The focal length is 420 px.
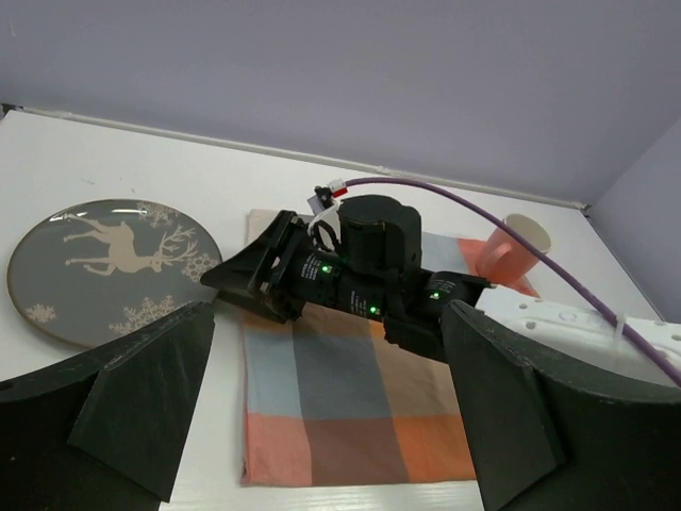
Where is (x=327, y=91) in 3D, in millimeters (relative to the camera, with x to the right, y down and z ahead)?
(-26, -276, 673)

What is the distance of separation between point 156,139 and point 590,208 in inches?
37.60

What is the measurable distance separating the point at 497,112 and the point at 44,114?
0.740m

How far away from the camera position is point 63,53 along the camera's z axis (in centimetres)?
57.5

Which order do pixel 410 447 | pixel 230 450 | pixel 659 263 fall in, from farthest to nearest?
pixel 659 263 > pixel 410 447 > pixel 230 450

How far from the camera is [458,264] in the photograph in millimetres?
670

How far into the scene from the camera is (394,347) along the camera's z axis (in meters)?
0.524

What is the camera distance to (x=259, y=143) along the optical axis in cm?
73.1

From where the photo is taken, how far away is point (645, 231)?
86.7 cm

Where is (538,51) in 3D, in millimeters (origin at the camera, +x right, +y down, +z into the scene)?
(318, -341, 670)

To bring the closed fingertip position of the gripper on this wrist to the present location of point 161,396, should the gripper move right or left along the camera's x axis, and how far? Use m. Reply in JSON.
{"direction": "left", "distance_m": 0.042}

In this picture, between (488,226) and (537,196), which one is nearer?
(488,226)

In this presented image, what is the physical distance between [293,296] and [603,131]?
0.745 meters

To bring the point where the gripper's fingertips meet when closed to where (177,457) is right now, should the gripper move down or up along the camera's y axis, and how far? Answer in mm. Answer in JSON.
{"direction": "down", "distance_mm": 40}

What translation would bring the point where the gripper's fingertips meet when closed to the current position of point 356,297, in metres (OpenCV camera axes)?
(0.019, 0.019, 0.255)

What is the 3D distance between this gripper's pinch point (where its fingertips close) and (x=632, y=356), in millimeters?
265

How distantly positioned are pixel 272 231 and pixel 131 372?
0.357 meters

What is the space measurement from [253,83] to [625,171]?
816 mm

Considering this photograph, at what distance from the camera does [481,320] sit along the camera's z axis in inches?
4.64

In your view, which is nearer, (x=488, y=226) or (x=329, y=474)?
(x=329, y=474)

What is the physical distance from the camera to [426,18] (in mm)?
607

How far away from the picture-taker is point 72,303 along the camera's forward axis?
1.389ft

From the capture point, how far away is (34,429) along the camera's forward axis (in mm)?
65

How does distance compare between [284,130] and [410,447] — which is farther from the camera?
[284,130]

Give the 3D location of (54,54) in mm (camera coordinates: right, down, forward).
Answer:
(-403, -288, 574)

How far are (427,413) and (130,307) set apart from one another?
1.152 feet

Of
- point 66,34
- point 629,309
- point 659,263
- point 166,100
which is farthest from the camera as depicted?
point 659,263
